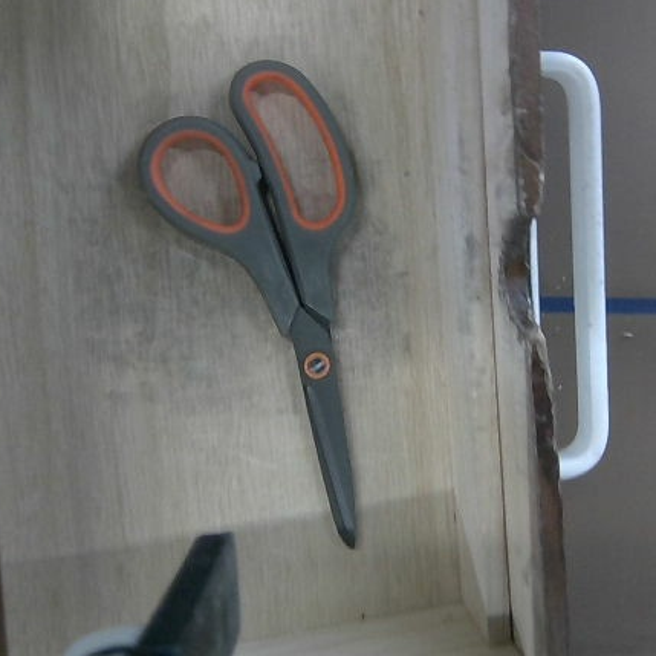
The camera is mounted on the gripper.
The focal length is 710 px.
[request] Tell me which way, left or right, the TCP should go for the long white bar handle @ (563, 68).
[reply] Right
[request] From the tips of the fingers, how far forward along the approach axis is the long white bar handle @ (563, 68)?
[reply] 115 mm
